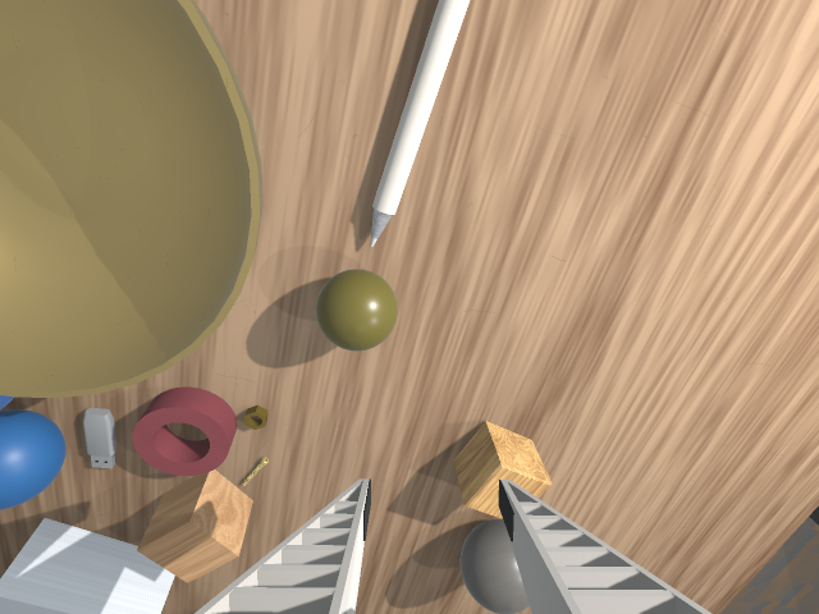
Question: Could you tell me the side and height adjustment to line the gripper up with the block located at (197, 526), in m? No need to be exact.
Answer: left 0.14 m / down 0.08 m

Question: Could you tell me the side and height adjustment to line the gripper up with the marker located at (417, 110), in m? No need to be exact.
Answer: left 0.01 m / up 0.15 m

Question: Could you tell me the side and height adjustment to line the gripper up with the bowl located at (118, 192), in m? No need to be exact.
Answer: left 0.15 m / up 0.11 m

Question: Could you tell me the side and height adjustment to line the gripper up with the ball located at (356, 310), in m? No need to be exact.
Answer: left 0.03 m / up 0.06 m

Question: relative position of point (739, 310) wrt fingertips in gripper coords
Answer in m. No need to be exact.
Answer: right 0.20 m / up 0.05 m / forward 0.13 m

